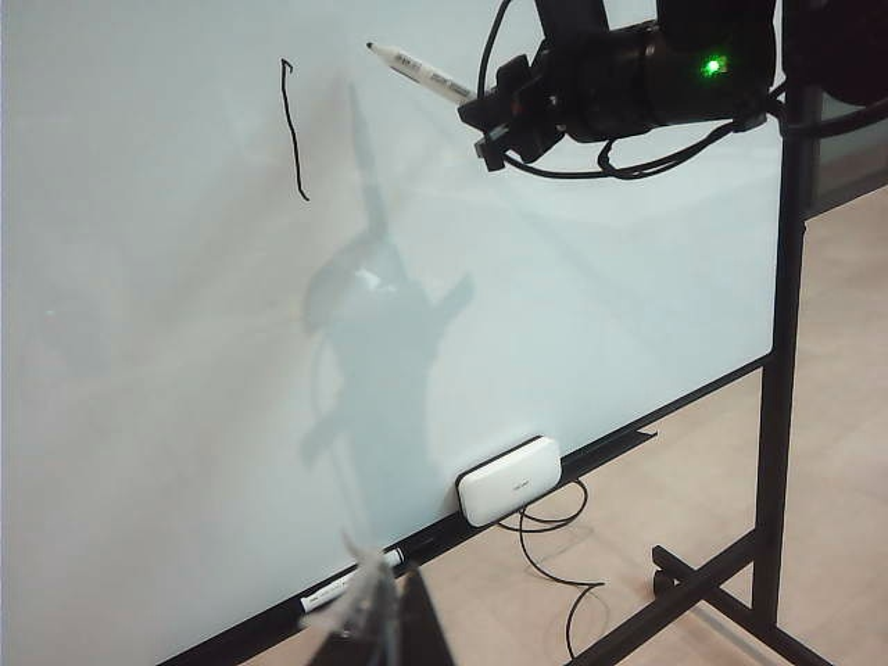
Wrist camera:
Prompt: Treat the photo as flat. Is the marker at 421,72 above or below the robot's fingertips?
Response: above

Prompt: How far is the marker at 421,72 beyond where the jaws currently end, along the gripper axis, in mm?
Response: 447 mm

